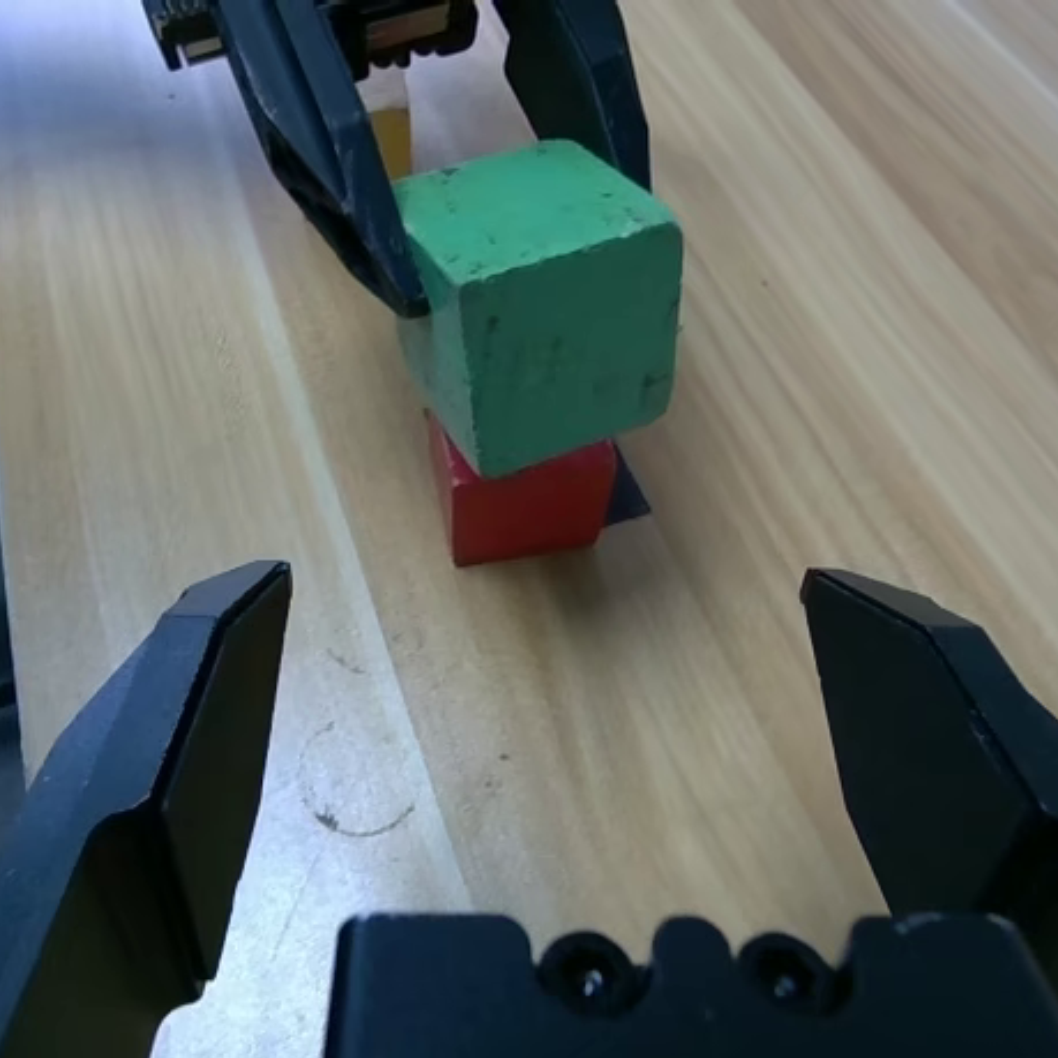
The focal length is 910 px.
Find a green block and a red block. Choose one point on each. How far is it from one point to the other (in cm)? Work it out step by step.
Green block: pixel (547, 259), depth ≈ 13.9 cm
Red block: pixel (542, 508), depth ≈ 22.4 cm
Gap across the image ≈ 3.5 cm
Depth gap = 22.4 − 13.9 = 8.5 cm
Straight-line distance = √(gap across the image² + depth gap²) = √(3.5² + 8.5²) = 9.2 cm
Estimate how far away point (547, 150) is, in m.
0.166
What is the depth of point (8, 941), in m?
0.067
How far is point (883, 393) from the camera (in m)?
0.272
